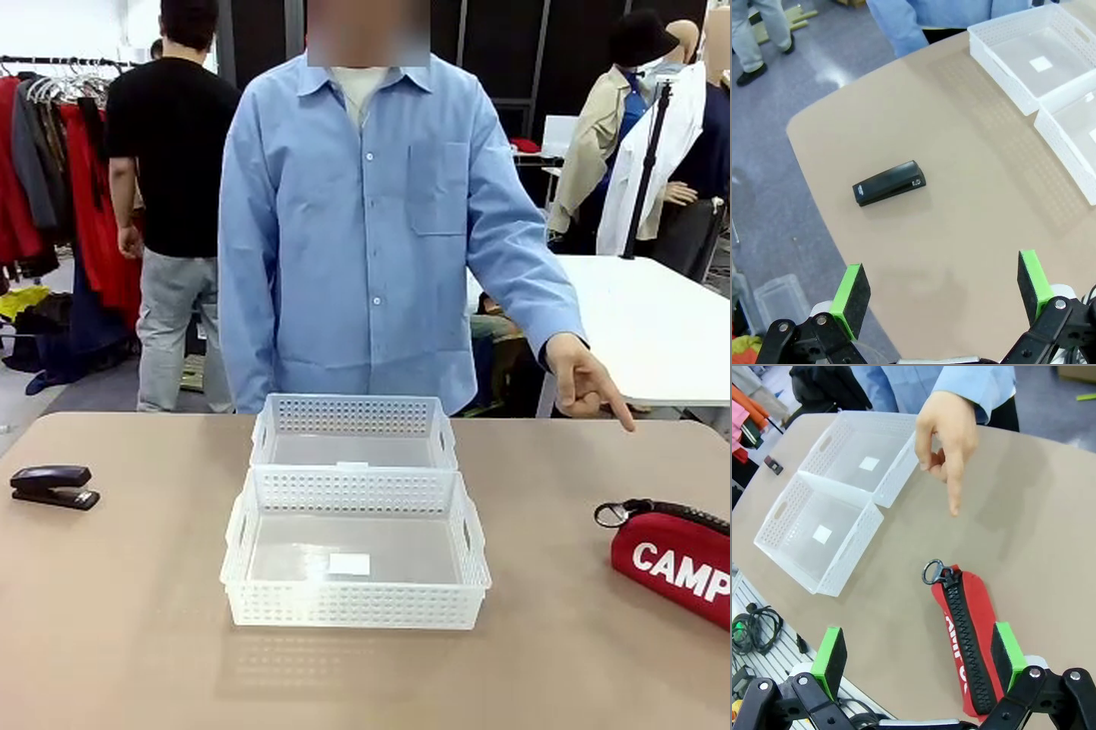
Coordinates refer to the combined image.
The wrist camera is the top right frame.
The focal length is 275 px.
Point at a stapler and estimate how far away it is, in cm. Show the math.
Position in the image: (889, 183)
Edge pixels: (855, 196), (922, 171)
Size in pixels = sqrt((922 - 855)^2 + (196 - 171)^2) = 72 px
Actual size: about 11.5 cm
Distance = focal length * actual size / size in pixels = 275 * 11.5 / 72 = 43.9 cm
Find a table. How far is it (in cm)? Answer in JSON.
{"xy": [981, 220], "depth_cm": 45.0}
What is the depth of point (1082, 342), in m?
0.080
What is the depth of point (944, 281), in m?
0.422
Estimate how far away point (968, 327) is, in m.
0.398
